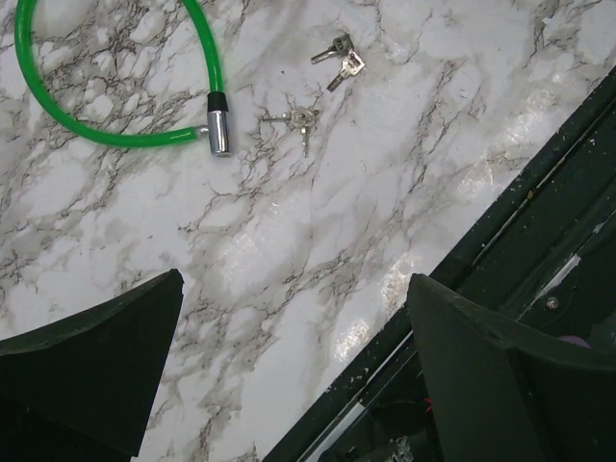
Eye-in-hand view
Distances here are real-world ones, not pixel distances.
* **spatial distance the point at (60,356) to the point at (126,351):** 2.9 cm
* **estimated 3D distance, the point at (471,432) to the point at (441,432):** 2.5 cm
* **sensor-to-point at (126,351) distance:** 10.5 cm
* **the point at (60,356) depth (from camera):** 7.7 cm
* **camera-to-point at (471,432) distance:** 9.3 cm
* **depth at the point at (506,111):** 34.4 cm
